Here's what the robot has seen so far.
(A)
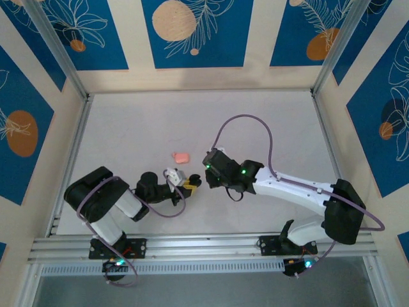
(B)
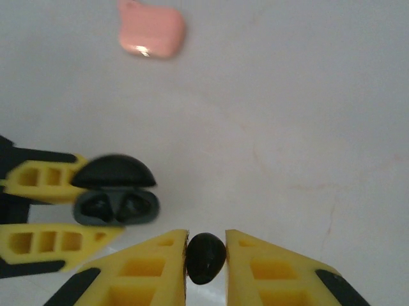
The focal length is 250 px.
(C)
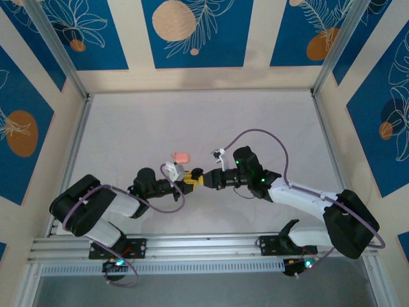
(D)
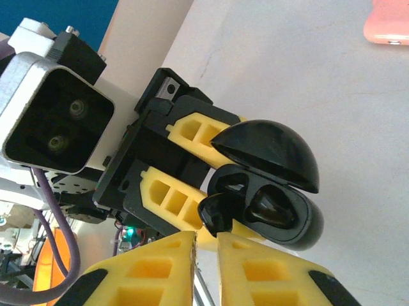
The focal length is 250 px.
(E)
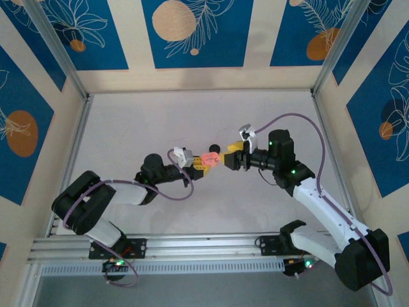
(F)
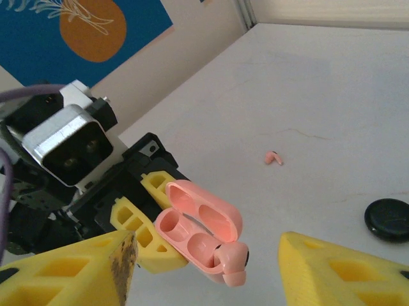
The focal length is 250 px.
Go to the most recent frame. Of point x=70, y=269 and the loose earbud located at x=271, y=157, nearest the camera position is point x=70, y=269.
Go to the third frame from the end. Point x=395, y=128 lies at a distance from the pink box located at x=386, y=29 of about 7.7 centimetres.
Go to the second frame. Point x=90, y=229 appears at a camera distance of 14.2 centimetres.
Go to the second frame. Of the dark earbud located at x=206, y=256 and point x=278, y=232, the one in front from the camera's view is the dark earbud located at x=206, y=256.
